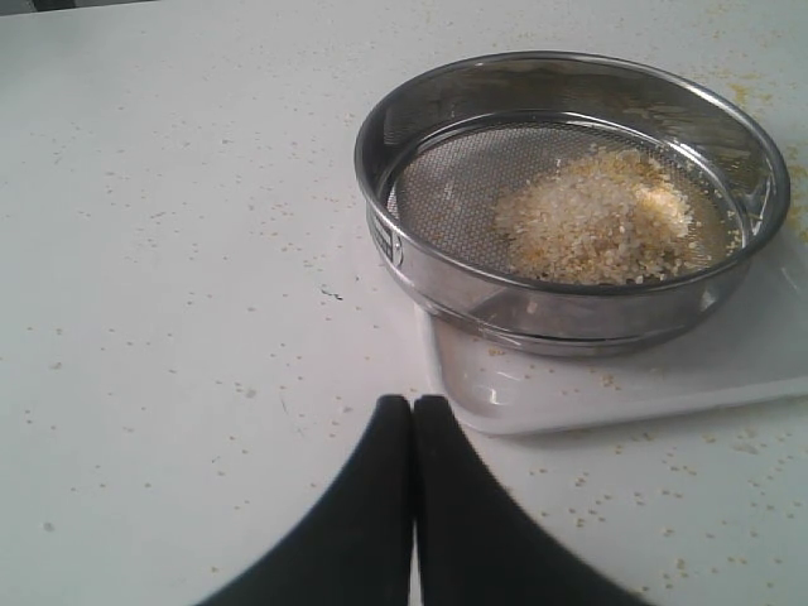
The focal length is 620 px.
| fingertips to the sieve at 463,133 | 0.303 m |
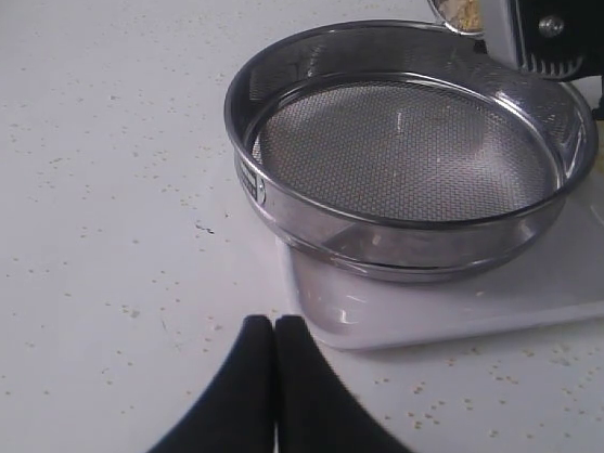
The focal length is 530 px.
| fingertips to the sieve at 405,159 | 0.250 m |
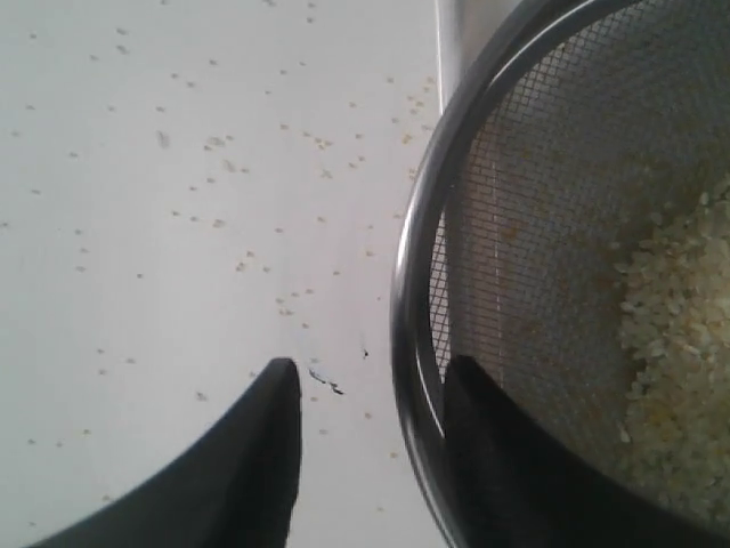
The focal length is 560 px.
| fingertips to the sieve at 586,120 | 0.116 m |
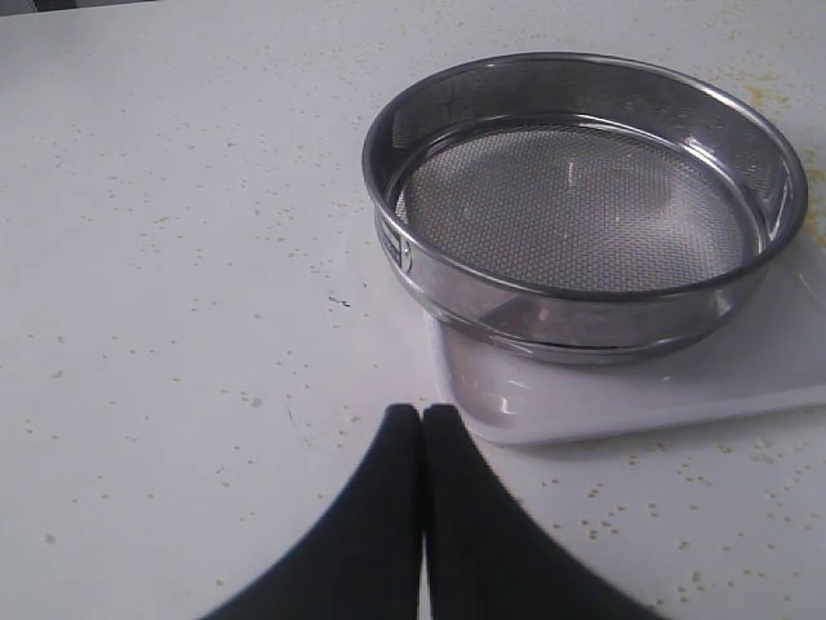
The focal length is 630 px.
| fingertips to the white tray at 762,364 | 0.224 m |
